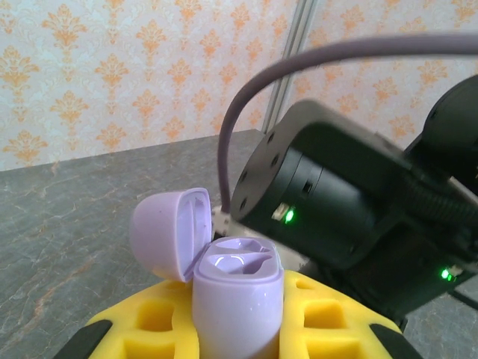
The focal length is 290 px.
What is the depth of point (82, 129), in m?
0.52
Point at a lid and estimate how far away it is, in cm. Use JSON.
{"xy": [169, 227], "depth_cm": 6.3}
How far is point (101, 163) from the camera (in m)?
0.55
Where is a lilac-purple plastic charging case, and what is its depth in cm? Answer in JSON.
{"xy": [240, 318], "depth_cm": 5.7}
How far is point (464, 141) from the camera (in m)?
0.13
